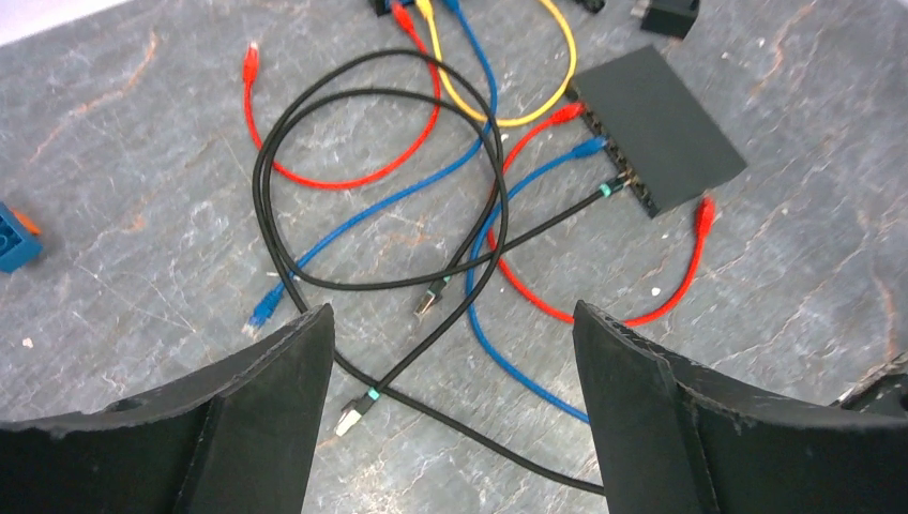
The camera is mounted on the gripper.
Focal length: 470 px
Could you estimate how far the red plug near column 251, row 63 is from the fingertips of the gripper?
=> I'd put it at 43.3 centimeters.
